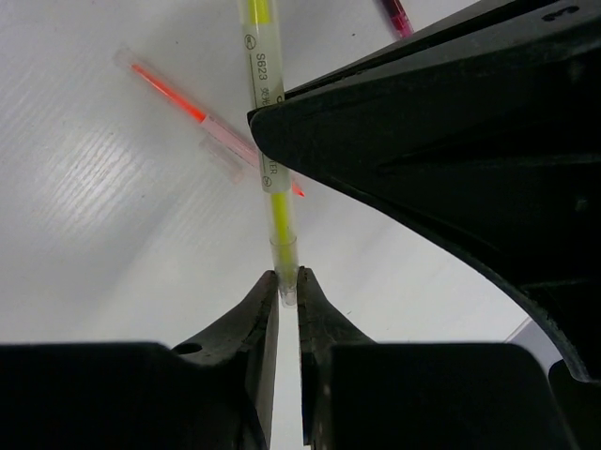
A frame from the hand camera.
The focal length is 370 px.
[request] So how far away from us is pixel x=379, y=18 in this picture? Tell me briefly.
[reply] Relative to the camera, pixel x=379, y=18 sits at a depth of 24.0cm.
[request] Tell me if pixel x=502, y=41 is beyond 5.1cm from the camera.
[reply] yep
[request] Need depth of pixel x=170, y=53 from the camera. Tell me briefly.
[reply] In camera coordinates, pixel x=170, y=53 has a depth of 20.2cm.
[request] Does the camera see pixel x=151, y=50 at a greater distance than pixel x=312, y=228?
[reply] nope
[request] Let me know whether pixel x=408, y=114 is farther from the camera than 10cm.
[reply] nope
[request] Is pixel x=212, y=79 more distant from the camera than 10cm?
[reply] yep
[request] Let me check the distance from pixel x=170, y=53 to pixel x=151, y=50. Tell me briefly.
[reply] Measured in 3D, the distance from pixel x=170, y=53 to pixel x=151, y=50 is 1.0cm.
